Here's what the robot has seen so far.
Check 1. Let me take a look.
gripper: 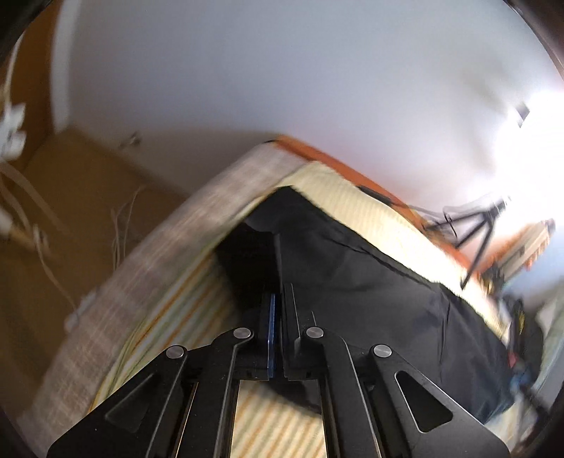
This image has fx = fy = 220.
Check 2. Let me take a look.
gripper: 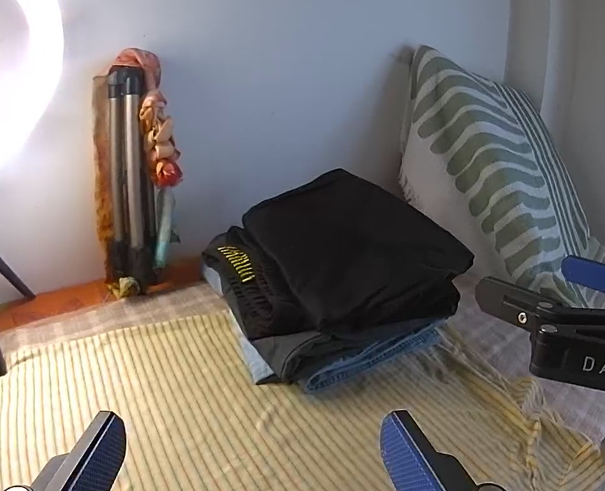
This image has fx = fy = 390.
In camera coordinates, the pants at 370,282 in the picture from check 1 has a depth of 23.3 cm.
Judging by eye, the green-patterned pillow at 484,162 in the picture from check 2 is 65.1 cm from the camera.
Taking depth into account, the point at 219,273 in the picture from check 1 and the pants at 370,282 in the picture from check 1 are 16.9 cm apart.
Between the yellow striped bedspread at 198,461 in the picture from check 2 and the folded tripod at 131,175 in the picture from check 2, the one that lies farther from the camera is the folded tripod.
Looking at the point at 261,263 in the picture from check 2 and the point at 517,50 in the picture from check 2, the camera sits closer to the point at 261,263 in the picture from check 2.
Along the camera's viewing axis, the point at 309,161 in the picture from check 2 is 68.8 cm out.
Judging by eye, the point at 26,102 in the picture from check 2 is 35.5 cm from the camera.
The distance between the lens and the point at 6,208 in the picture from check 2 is 39.2 cm.
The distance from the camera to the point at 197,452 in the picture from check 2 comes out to 27.7 cm.
